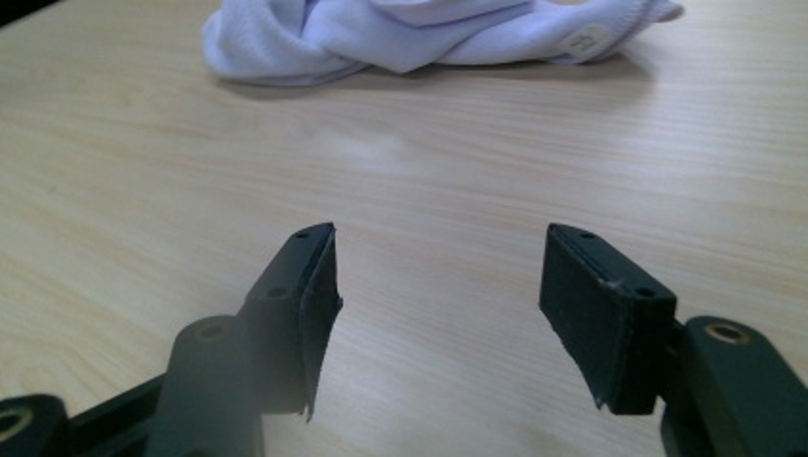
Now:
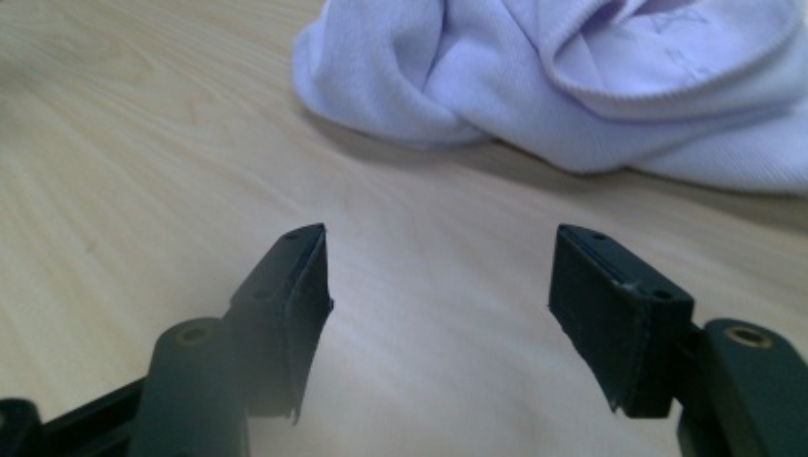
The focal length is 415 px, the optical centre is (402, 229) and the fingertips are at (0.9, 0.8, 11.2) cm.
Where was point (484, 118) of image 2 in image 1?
[341, 44]
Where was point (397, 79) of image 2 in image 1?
[275, 27]
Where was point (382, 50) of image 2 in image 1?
[262, 9]
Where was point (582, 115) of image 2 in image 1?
[398, 27]
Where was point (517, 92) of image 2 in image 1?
[356, 20]
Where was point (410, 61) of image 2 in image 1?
[285, 19]
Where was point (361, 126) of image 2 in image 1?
[258, 73]
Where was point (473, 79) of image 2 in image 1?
[328, 20]
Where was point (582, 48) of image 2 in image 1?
out of view
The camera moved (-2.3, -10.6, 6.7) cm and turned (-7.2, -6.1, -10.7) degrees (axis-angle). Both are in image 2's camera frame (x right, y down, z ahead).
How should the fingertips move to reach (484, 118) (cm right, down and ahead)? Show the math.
Match in image 1: (341, 44)
Lens distortion: small
Without the rotation = (341, 44) rotated by (7.2, 6.1, 10.7) degrees = (425, -26)
Disparity in y = -26 - 118 = -144 px
Pixels from centre = -26 - 229 = -255 px
Depth = (focal length * move down - pixels from centre * move ahead) / disparity = (415 * (-10.6) - (-255) * 6.7) / (-144) = (-4399 - (-1708.5)) / (-144) = -2690.5 / (-144) = 18.7 cm
Right of the camera = (x - centre x) * depth / focal length = (484 - 402) * 18.7 / 415 = 3.7 cm
Down from the camera = (y - centre y) * depth / focal length = (118 - 229) * 18.7 / 415 = -5.0 cm
Offset = (right, down, depth) - fingertips = (3.7, -5.0, 18.7) - (0.9, 0.8, 11.2) = (2.8, -5.8, 7.5) cm
If I closed now, would that point be between the fingertips? no
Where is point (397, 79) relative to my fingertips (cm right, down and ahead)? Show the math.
Match in image 1: (275, 27)
Lens distortion: small
Without the rotation = (275, 27) rotated by (7.2, 6.1, 10.7) degrees = (360, -54)
Disparity in y = -54 - 79 = -133 px
Pixels from centre = -54 - 229 = -283 px
Depth = (focal length * move down - pixels from centre * move ahead) / disparity = (415 * (-10.6) - (-283) * 6.7) / (-133) = (-4399 - (-1896.1)) / (-133) = -2502.9 / (-133) = 18.8 cm
Right of the camera = (x - centre x) * depth / focal length = (397 - 402) * 18.8 / 415 = -0.2 cm
Down from the camera = (y - centre y) * depth / focal length = (79 - 229) * 18.8 / 415 = -6.8 cm
Offset = (right, down, depth) - fingertips = (-0.2, -6.8, 18.8) - (0.9, 0.8, 11.2) = (-1.1, -7.6, 7.6) cm
If I closed now, would that point be between the fingertips? no
